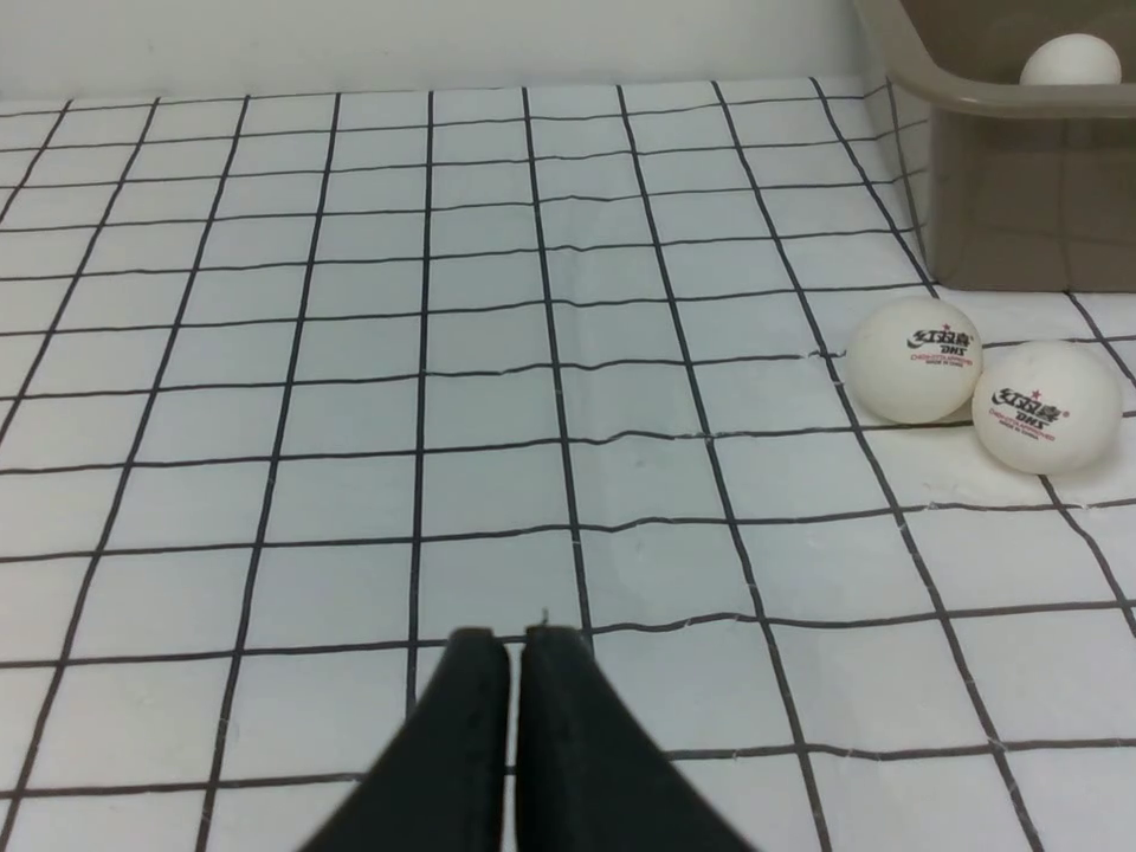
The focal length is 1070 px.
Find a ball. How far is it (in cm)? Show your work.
Pixel: (914, 350)
Endpoints: (889, 421), (938, 300)
Apparent span = √((938 - 889)² + (421 - 300)²) = 131 px
Real span ≈ 3.9 cm
Depth = focal length · real span / apparent span = 1070 · 3.9 / 131 = 31.9 cm
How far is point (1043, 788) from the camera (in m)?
0.247
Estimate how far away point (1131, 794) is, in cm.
24.5
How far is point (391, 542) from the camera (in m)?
0.312
